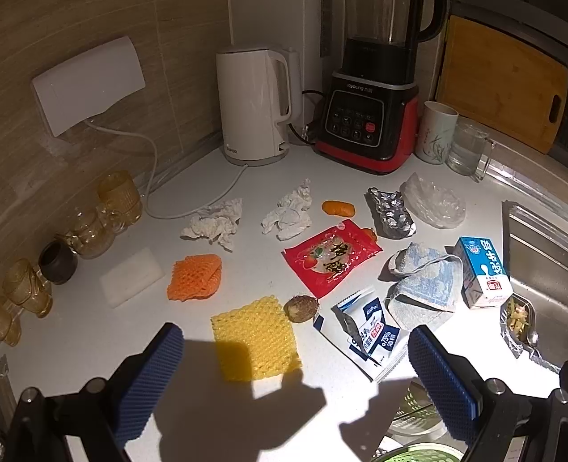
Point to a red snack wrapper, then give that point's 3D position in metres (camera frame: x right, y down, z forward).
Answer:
(331, 256), at (0.067, 0.035, 0.382)

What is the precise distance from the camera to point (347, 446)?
212 mm

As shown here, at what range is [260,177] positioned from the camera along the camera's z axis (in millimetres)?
551

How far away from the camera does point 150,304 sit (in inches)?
13.70

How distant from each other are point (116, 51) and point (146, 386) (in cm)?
49.3

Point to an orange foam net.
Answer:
(195, 276)

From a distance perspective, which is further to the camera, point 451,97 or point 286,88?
point 451,97

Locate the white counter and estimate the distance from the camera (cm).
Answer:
(219,410), 24.6 cm

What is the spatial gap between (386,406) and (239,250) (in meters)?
0.296

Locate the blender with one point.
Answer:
(367, 110)

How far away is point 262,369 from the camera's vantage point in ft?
0.909

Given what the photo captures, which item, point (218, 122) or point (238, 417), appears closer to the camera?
point (238, 417)

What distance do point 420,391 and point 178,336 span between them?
0.284m

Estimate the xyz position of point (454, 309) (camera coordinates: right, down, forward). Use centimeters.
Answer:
(22.6, 10.0, 30.5)

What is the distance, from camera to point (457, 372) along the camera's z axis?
0.217 feet

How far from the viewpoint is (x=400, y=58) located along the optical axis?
1.360 ft

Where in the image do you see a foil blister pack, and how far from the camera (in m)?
[392,213], 0.453 m

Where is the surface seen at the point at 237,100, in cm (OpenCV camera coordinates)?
(-9.1, -25.6, 48.9)

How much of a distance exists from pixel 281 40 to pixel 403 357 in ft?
2.041

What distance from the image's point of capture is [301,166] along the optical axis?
1.880 feet

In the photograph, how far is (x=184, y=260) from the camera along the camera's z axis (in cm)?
36.5

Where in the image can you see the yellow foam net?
(255, 341)

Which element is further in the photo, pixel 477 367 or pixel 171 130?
pixel 171 130
